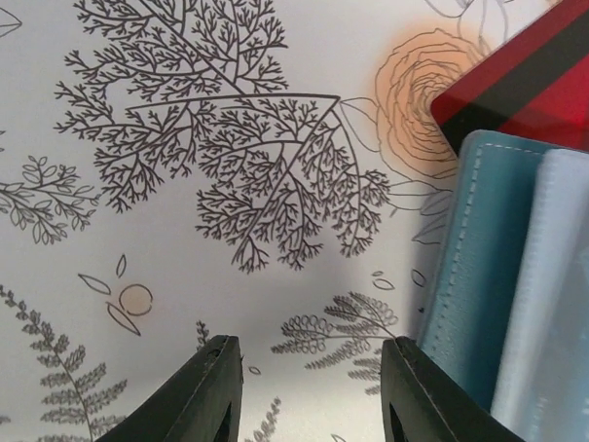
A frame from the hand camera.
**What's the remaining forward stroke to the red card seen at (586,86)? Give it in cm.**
about 5.7 centimetres

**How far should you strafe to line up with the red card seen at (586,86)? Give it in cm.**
right by 8.1 centimetres

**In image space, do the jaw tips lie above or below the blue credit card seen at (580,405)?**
above

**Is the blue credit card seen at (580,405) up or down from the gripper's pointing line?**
down

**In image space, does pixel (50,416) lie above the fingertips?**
no

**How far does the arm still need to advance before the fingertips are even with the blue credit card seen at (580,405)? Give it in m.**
about 0.007 metres

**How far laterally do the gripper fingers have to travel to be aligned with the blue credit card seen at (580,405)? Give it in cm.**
right by 7.1 centimetres

